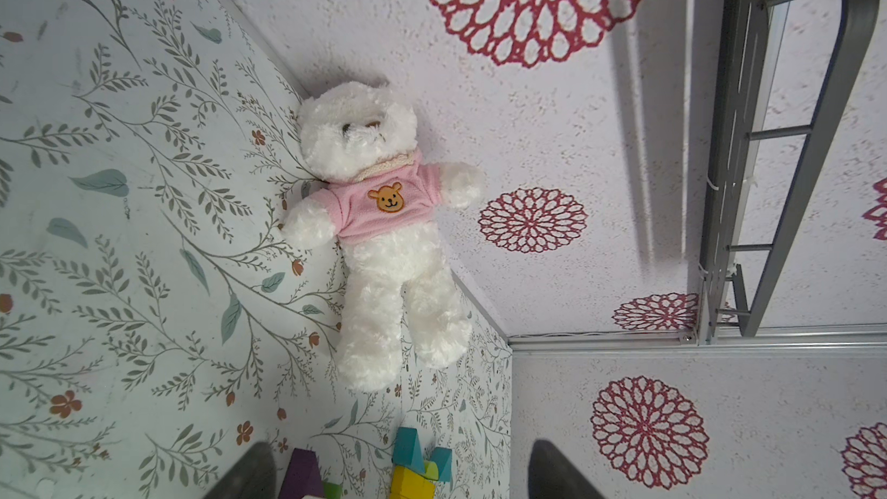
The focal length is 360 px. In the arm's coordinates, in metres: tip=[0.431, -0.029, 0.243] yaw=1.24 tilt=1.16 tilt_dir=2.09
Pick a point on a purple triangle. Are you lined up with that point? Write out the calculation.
Purple triangle: pixel (301, 484)
Where the gripper would land if lowered straight down: (81, 409)
Gap right in the picture: about 0.160 m
Gap up in the picture: about -0.068 m
Picture right, in the arm's axes = (cos(yaw), sin(yaw)) = (cos(1.24), sin(1.24)) = (0.325, 0.946)
Picture up, in the arm's axes = (-sin(yaw), cos(yaw)) = (-0.946, 0.325)
Move = gap right * picture right + gap up * picture up = 0.160 * (0.325, 0.946) + (-0.068) * (-0.946, 0.325) = (0.116, 0.129) m
Target = tip + move = (0.431, -0.029) + (0.116, 0.129) = (0.547, 0.100) m
Distance to move = sqrt(0.116^2 + 0.129^2) = 0.173 m
Lined up (within 0.02 m)? 0.173 >= 0.02, so no
